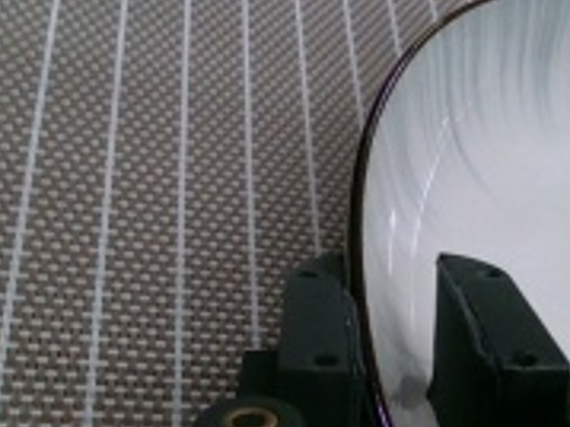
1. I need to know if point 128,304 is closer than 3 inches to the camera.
no
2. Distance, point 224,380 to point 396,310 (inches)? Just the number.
1.2
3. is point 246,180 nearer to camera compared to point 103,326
no
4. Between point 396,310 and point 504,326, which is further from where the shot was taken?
point 396,310
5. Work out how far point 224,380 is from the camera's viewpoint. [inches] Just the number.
4.3
